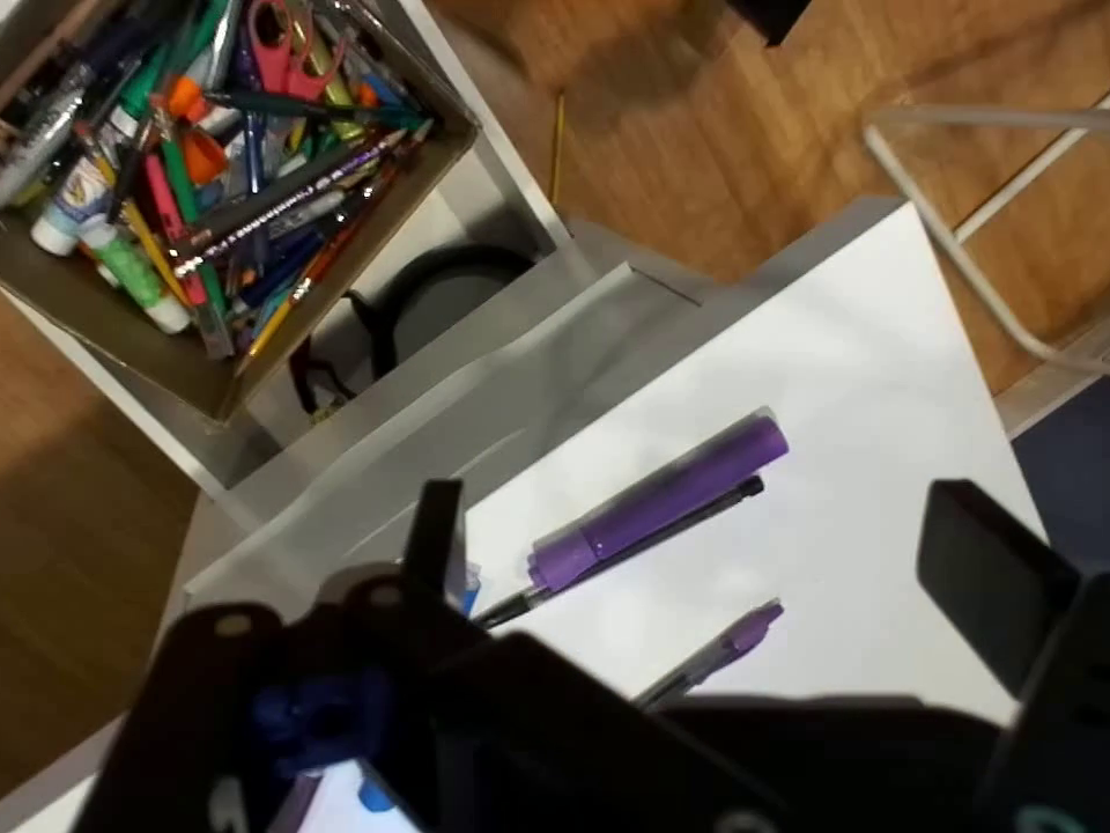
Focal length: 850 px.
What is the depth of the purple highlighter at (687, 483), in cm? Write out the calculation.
Real size ≈ 12.1 cm
Edges: (530, 579), (778, 429)
Size in pixels = sqrt((778 - 530)^2 + (579 - 429)^2) = 290 px
Depth = focal length * real size / size in pixels = 850 * 12.1 / 290 = 35.5 cm
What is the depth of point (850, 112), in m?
1.088
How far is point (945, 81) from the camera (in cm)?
110.0
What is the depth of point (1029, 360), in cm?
131.9
